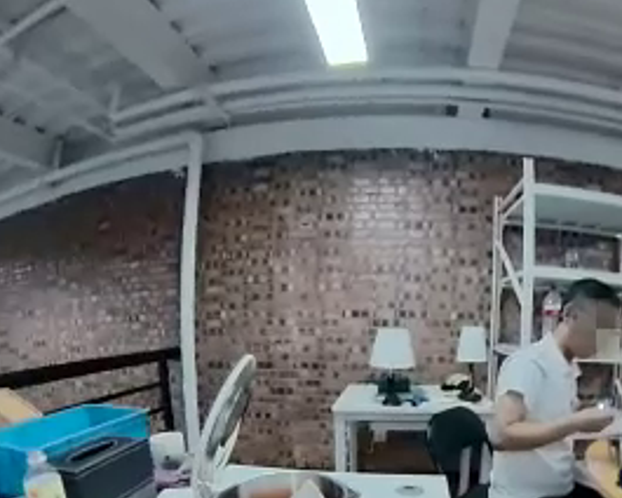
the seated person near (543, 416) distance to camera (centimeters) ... 88
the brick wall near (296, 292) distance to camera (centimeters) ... 260
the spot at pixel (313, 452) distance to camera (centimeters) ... 232
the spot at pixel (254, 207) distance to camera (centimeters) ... 284
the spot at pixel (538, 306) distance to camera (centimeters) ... 189
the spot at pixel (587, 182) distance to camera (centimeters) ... 221
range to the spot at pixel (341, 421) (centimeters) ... 153
